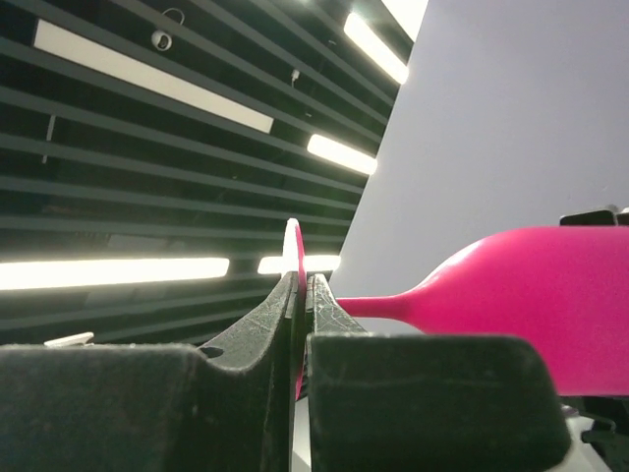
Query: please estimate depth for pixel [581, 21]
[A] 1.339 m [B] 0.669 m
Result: B
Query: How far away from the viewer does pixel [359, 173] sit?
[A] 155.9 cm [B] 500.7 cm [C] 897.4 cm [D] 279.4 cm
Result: D
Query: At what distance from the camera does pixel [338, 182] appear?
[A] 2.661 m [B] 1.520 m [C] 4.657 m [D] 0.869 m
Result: A
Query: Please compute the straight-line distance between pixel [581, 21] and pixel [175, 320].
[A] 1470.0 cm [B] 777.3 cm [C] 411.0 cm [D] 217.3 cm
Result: D
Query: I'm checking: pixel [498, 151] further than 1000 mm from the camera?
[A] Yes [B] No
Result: B
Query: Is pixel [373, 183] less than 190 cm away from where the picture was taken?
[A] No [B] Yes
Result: B
